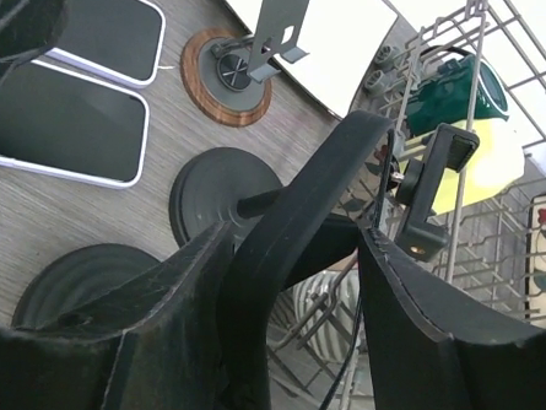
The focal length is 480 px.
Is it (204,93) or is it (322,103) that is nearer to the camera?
(204,93)

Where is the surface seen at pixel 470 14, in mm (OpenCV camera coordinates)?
(201, -194, 467)

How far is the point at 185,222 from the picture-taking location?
368 millimetres

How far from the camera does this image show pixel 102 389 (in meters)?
0.060

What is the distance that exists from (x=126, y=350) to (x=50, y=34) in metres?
0.102

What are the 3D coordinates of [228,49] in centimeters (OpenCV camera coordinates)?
(-3.8, -13.3, 40.7)

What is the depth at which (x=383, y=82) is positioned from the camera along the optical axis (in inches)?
20.92

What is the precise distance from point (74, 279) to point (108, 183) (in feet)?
0.229

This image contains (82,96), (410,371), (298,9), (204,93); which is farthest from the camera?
(204,93)

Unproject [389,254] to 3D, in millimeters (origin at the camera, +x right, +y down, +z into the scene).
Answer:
(28, 12, 115)

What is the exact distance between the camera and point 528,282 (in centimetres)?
61.2

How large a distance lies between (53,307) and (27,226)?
0.185ft

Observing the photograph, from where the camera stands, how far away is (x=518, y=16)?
505 mm

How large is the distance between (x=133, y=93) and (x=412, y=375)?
332 mm

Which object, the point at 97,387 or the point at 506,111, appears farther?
the point at 506,111

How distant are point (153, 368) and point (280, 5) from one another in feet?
1.042

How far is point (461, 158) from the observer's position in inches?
10.81

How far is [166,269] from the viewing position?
106 millimetres

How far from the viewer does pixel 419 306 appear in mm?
83

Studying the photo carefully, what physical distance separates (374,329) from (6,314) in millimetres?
260

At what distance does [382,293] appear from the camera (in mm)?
106

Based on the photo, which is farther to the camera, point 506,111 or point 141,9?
point 506,111

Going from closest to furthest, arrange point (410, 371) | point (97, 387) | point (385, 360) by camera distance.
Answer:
point (97, 387), point (410, 371), point (385, 360)
